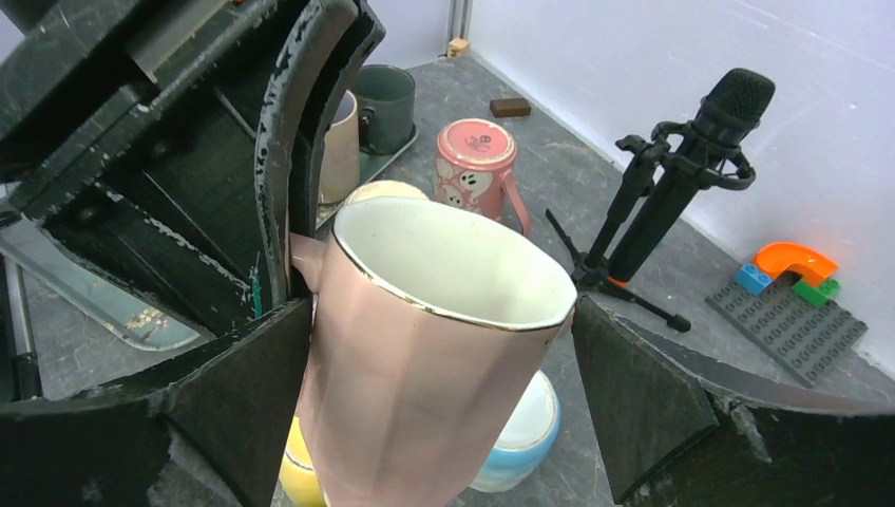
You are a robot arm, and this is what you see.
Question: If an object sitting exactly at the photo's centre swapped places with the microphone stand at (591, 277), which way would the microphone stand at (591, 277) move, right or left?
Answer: left

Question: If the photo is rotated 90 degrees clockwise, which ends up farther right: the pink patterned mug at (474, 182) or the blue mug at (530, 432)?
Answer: the pink patterned mug

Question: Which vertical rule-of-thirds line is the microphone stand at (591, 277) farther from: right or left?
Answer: left

